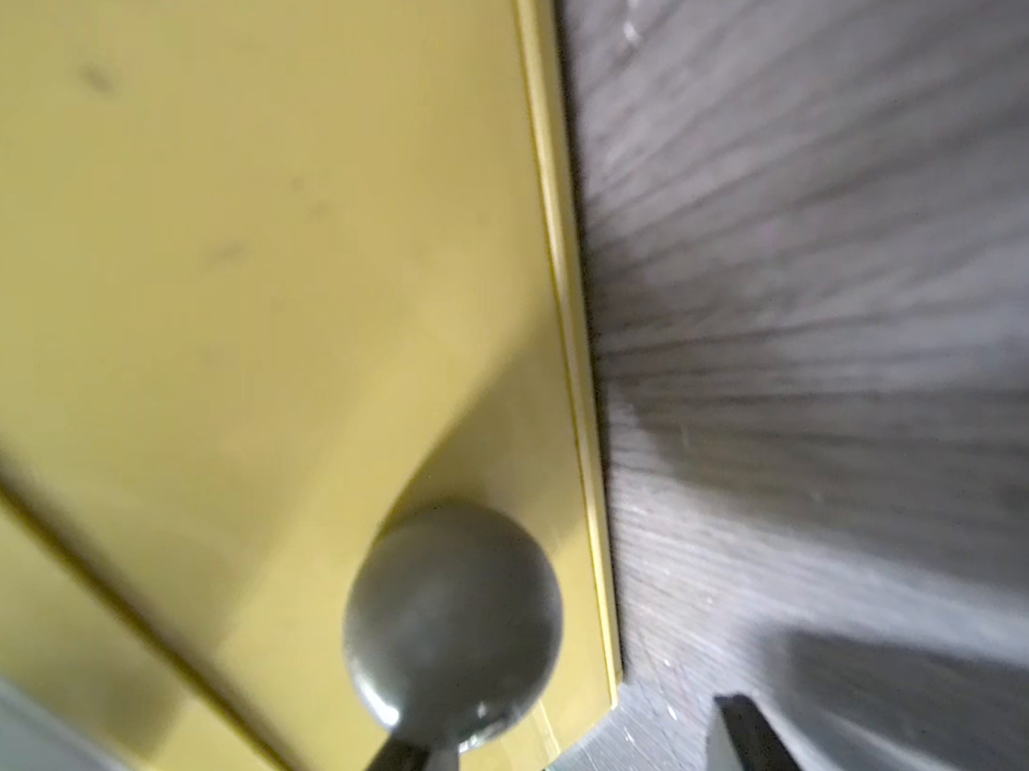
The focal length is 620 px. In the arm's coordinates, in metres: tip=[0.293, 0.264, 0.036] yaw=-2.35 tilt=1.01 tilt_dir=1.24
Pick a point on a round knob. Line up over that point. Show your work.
Round knob: at (452, 634)
Spot straight below the gripper: (707, 637)
Error right in the picture: about -0.013 m
Error up in the picture: about 0.026 m
Picture right, in the arm's axes = (cos(yaw), sin(yaw)) = (cos(-2.35), sin(-2.35)) = (-0.703, -0.711)
Picture up, in the arm's axes = (-sin(yaw), cos(yaw)) = (0.711, -0.703)
Move = error right * picture right + error up * picture up = -0.013 * (-0.703, -0.711) + 0.026 * (0.711, -0.703) = (0.028, -0.009) m
Goal = tip + move = (0.293, 0.264) + (0.028, -0.009) = (0.321, 0.255) m
Distance to move = sqrt(0.028^2 + (-0.009)^2) = 0.029 m
Already lined up (within 0.02 m)? 0.029 >= 0.02, so no
